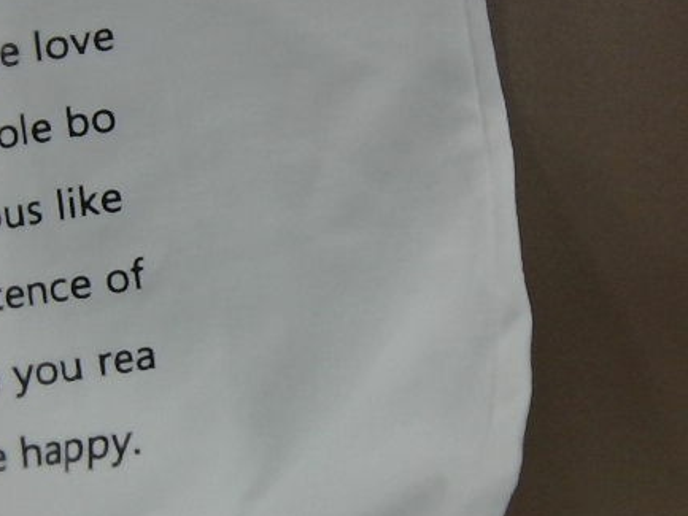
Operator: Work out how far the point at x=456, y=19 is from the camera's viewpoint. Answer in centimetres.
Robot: 19.6 cm
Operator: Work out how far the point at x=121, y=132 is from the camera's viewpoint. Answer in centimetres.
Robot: 20.3 cm
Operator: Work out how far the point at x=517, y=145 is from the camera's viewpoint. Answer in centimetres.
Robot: 19.7 cm
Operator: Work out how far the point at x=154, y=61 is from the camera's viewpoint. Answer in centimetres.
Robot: 20.2 cm
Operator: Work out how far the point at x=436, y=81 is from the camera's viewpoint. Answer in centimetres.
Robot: 19.6 cm
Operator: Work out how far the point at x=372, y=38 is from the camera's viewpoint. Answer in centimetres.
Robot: 19.8 cm
